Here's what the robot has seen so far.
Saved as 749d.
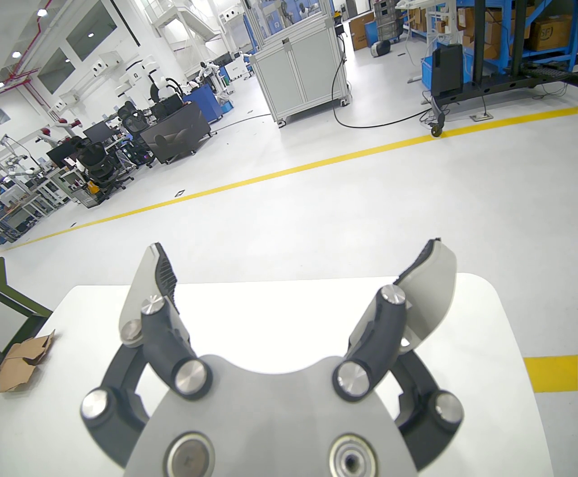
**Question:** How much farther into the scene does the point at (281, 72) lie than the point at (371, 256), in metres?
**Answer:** 1.14 metres

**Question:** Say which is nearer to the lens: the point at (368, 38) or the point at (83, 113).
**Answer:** The point at (368, 38)

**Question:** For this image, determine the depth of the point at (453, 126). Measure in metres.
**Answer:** 1.44 metres

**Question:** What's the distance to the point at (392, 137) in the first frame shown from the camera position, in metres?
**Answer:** 1.66 metres

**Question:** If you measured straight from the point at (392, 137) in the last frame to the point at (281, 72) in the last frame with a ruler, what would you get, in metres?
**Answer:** 1.34 metres

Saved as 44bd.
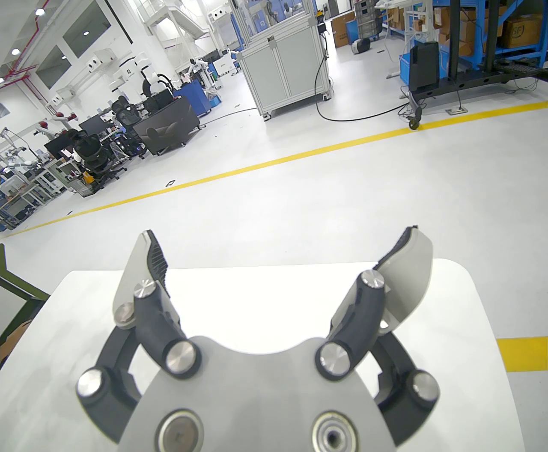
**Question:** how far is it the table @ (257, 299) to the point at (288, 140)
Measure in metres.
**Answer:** 2.05 metres

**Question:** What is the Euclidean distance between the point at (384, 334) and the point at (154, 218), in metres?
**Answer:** 2.26 metres

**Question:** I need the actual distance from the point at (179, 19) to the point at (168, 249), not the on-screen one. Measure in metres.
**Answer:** 6.93 metres

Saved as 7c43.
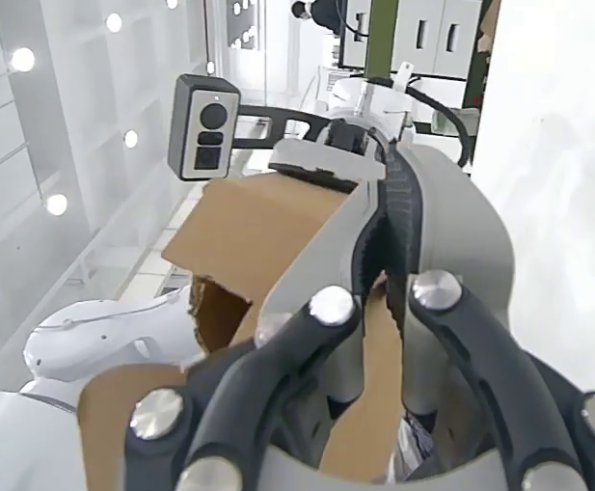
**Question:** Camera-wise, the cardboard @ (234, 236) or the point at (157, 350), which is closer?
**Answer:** The cardboard @ (234, 236)

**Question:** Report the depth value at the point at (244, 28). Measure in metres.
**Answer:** 6.98 metres

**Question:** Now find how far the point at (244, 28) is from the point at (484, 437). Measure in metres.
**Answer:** 7.74 metres

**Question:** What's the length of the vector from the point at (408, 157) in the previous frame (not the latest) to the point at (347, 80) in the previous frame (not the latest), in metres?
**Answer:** 2.17 metres

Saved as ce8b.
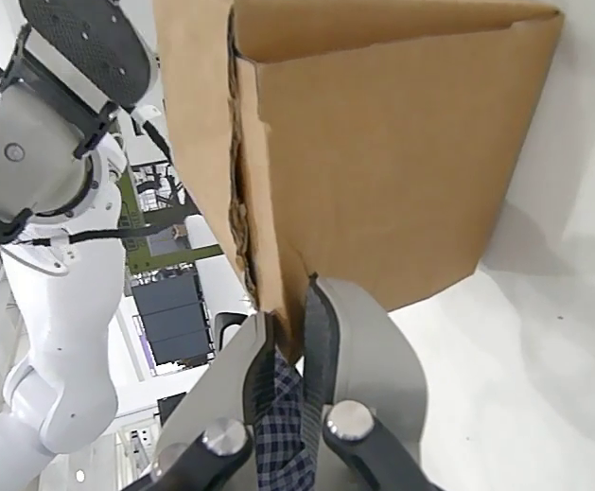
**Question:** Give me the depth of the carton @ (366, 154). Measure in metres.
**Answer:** 0.10 metres

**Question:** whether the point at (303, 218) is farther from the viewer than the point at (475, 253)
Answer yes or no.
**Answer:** No

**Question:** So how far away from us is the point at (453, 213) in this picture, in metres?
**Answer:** 0.13 metres

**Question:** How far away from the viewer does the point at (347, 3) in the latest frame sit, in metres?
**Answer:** 0.09 metres

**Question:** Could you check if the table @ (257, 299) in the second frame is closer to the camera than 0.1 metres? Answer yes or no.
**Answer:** No

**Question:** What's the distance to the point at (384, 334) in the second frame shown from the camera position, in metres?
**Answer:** 0.08 metres

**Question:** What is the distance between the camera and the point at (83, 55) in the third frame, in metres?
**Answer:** 5.25 metres

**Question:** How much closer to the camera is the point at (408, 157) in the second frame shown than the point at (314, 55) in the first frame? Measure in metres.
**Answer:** 0.76 metres

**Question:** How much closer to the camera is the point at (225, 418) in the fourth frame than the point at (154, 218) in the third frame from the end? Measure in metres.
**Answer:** 1.94 metres

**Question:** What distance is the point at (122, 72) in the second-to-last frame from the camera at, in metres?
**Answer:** 5.90 metres

